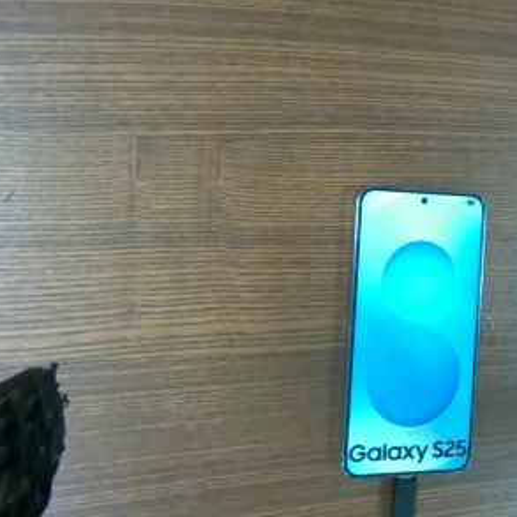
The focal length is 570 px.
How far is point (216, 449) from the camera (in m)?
0.274
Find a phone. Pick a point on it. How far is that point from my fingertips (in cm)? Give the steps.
Where the fingertips would meet: at (333, 403), depth: about 9.5 cm
Phone: at (419, 226), depth: about 29.3 cm
Forward = object depth - fingertip depth = 29.3 - 9.5 = 19.8 cm
Right of the fingertips: about 4.2 cm
Down from the fingertips: about -2.1 cm
Straight-line distance = sqrt(forward^2 + right^2 + down^2) = sqrt(19.8^2 + 4.2^2 + (-2.1)^2) = 20.3 cm
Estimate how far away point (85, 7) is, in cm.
26.0
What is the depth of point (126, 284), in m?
0.264
